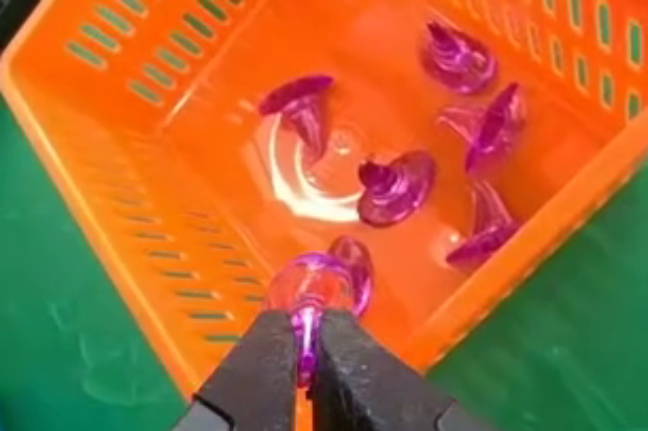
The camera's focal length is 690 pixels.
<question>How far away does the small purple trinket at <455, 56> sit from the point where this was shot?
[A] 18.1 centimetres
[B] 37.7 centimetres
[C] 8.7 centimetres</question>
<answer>A</answer>
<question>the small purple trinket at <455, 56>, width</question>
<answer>1.4 centimetres</answer>
